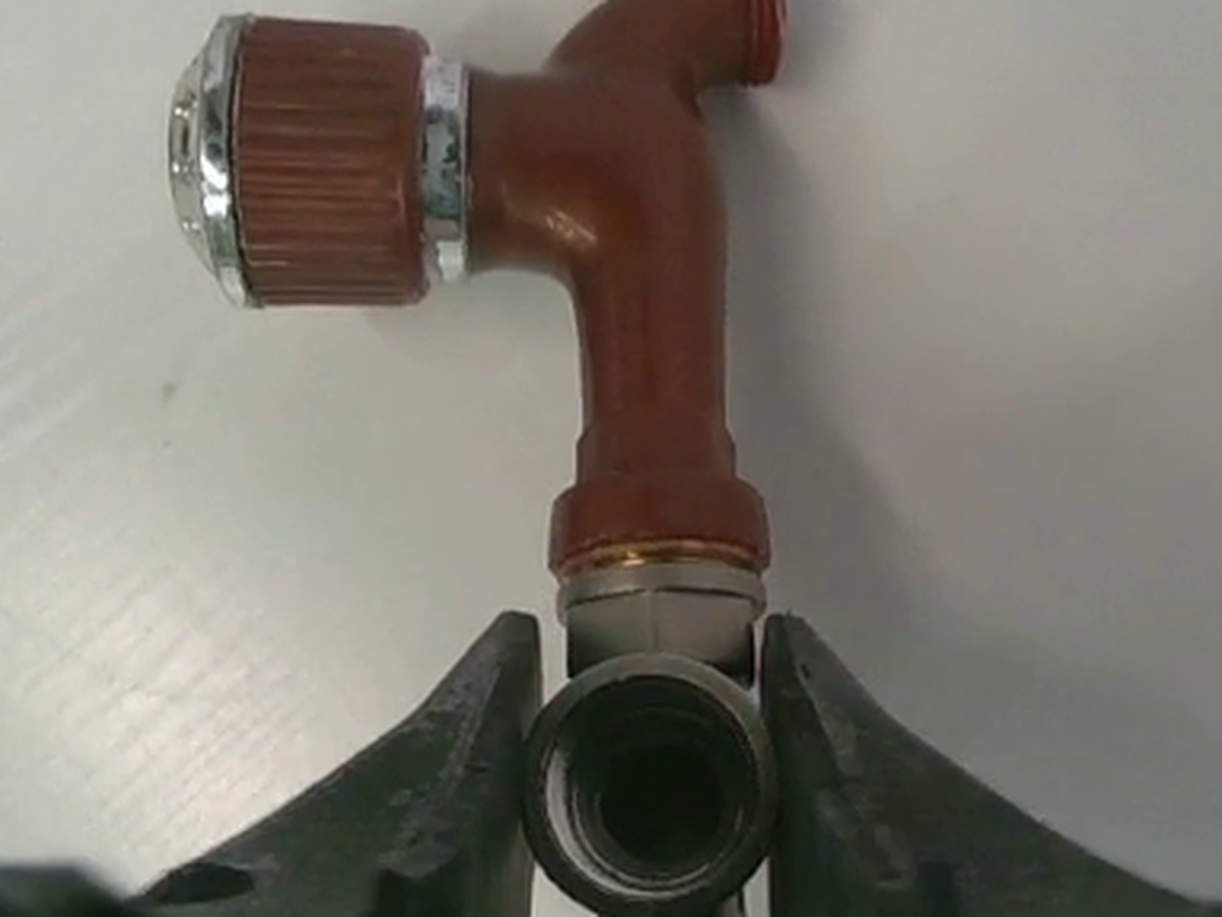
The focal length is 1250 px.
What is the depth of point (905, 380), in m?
0.186
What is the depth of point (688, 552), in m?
0.142
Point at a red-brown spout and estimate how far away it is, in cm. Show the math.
Location: (373, 163)
Edges: (208, 261), (723, 261)
Size in the image = 723 - 208 = 515 px
Actual size ≈ 6.6 cm
Depth = focal length * actual size / size in the image = 1250 * 6.6 / 515 = 16.0 cm
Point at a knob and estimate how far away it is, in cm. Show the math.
Location: (316, 132)
Edges: (170, 160), (463, 160)
Size in the image = 463 - 170 = 293 px
Actual size ≈ 3.7 cm
Depth = focal length * actual size / size in the image = 1250 * 3.7 / 293 = 15.8 cm
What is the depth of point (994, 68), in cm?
19.3
